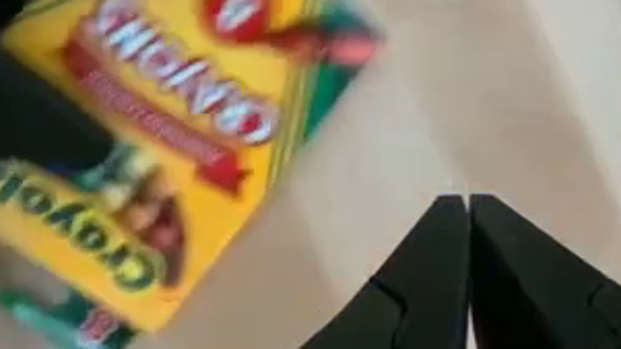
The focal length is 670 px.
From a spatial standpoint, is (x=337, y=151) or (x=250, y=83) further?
(x=337, y=151)

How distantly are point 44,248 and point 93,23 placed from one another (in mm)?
56

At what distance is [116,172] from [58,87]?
0.95 inches

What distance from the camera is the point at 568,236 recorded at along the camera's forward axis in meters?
0.190

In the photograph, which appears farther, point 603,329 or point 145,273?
point 145,273

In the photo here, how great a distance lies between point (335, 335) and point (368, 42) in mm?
121

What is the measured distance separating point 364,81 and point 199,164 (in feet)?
0.174

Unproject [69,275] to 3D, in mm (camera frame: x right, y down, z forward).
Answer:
(-58, 24, 178)

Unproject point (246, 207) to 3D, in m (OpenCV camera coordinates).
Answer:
(-0.016, 0.008, 0.178)

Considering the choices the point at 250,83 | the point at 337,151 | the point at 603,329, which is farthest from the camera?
the point at 337,151

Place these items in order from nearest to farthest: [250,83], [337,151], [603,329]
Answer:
1. [603,329]
2. [250,83]
3. [337,151]

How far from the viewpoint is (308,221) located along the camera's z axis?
0.628 ft

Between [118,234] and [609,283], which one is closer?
[609,283]

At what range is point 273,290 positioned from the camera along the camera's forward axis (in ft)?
0.622

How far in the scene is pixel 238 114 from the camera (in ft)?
0.571

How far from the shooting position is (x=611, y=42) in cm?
19.6

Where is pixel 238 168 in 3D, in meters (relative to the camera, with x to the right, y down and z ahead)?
(-0.018, -0.002, 0.177)

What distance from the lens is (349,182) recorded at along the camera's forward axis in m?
0.192

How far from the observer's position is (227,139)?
6.88 inches

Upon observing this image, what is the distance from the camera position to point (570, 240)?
0.624ft

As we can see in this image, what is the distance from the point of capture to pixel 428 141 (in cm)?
19.4

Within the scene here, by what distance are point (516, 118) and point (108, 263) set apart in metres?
0.118

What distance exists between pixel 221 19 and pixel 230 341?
0.084 m
